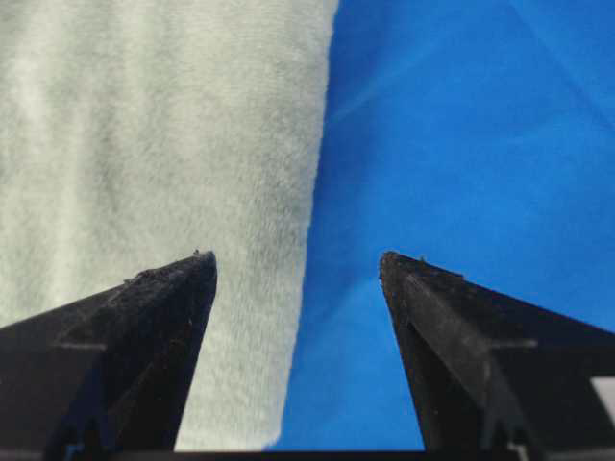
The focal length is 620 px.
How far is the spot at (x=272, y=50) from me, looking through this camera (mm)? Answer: Approximately 287 millimetres.
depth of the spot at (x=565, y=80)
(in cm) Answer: Estimated at 30.8 centimetres.
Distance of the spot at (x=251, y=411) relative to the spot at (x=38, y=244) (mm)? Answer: Around 130 millimetres.
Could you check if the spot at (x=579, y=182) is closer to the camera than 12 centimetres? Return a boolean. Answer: False
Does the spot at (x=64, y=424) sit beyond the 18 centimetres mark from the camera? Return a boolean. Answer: False
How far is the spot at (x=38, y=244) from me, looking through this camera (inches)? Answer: Around 11.8 inches.
